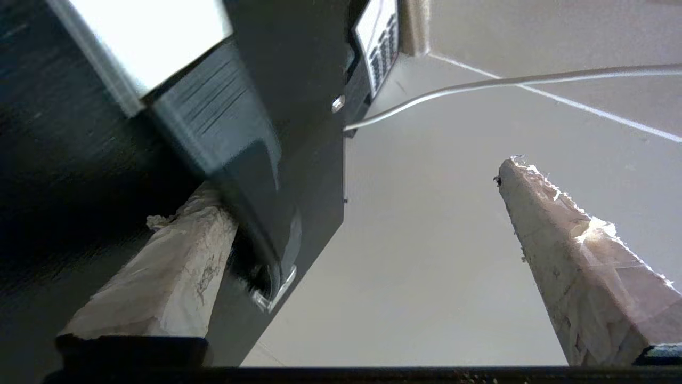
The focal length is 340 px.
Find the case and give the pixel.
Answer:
[299,134]

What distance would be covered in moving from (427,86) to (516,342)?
389 millimetres

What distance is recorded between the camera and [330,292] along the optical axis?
53.0cm

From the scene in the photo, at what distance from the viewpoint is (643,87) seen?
39.0 centimetres

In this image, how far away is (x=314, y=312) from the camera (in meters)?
0.532

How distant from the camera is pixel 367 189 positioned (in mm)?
540

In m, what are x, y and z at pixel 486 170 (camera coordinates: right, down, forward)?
(0.207, -0.035, 0.494)

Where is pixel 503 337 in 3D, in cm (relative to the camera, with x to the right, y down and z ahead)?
(21.2, 18.8, 45.0)

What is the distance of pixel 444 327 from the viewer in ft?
1.554

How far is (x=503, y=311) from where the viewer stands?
1.494 ft

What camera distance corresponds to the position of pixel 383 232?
52.1 cm

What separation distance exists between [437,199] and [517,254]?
128 millimetres

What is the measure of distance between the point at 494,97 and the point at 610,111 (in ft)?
0.479

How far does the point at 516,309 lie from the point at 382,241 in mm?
198

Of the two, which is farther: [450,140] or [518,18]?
[450,140]

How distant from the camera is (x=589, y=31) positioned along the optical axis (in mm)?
361

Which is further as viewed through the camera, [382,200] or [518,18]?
[382,200]

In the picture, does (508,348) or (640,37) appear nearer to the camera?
(640,37)
